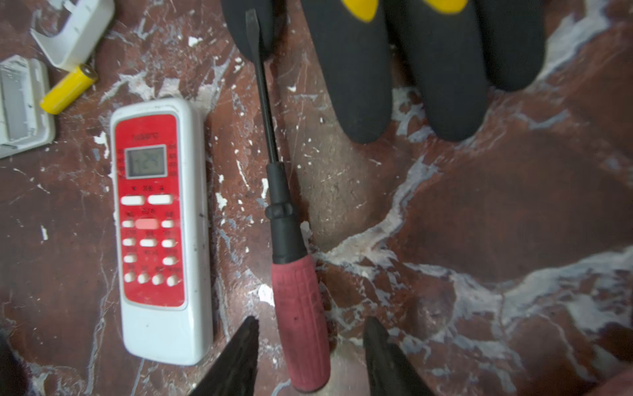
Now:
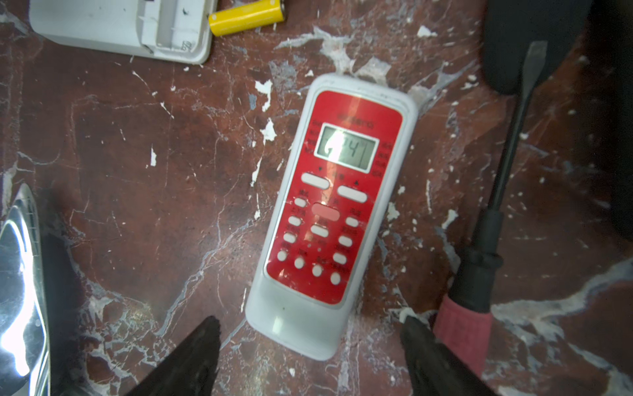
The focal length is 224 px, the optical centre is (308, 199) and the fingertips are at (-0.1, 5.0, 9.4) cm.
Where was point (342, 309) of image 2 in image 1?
[189, 307]
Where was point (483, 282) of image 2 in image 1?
[283, 232]
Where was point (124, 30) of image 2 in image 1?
out of view
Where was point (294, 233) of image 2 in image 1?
[132, 253]
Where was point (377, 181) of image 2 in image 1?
[176, 180]
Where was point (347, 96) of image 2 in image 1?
[133, 119]
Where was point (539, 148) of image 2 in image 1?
[308, 94]
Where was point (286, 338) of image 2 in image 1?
[158, 354]
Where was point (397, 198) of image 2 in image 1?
[219, 187]
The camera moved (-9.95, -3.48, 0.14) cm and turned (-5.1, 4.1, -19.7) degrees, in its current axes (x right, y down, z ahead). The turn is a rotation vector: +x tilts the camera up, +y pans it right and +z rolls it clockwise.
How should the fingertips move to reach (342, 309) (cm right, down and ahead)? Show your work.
In image 1: (189, 307)
Lens distortion: small
With the camera's turn undone = (189, 307) rotated by (5.1, -4.1, 19.7) degrees = (145, 239)
Disparity in x = 145 - 342 = -197 px
Pixels from centre = 145 - 308 = -163 px
Depth = (focal length · move right - pixels from centre · move ahead) / disparity = (224 · (-9.95) - (-163) · 0.14) / (-197) = (-2228.8 - (-22.82)) / (-197) = -2205.98 / (-197) = 11.2 cm
Right of the camera ≈ 1.7 cm
Down from the camera ≈ 5.1 cm
Offset = (right, down, depth) - fingertips = (1.7, 5.1, 11.2) - (-0.1, 5.0, 9.4) = (1.8, 0.1, 1.8) cm
Would the fingertips close on that exact spot? no
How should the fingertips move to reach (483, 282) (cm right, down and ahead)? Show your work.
In image 1: (283, 232)
Lens distortion: small
With the camera's turn undone = (283, 232) rotated by (5.1, -4.1, 19.7) degrees = (261, 199)
Disparity in x = 261 - 483 = -222 px
Pixels from centre = 261 - 308 = -47 px
Depth = (focal length · move right - pixels from centre · move ahead) / disparity = (224 · (-9.95) - (-47) · 0.14) / (-222) = (-2228.8 - (-6.58)) / (-222) = -2222.22 / (-222) = 10.0 cm
Right of the camera ≈ 7.9 cm
Down from the camera ≈ 3.5 cm
Offset = (right, down, depth) - fingertips = (7.9, 3.5, 10.0) - (-0.1, 5.0, 9.4) = (8.0, -1.5, 0.6) cm
Would the fingertips close on that exact spot? no
